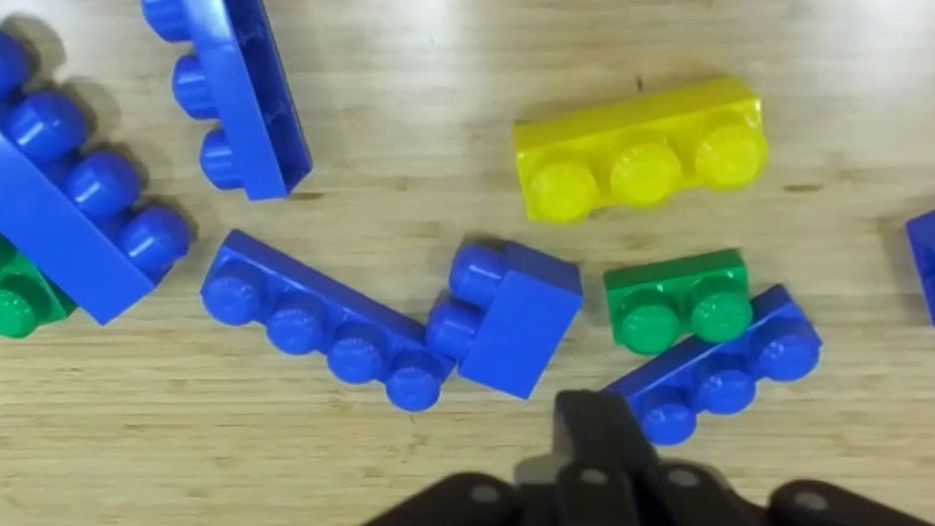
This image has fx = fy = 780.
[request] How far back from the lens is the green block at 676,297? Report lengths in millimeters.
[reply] Approx. 360 millimeters
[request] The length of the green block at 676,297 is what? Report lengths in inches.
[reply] Approx. 2.4 inches
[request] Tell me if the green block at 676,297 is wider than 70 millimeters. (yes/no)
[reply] No
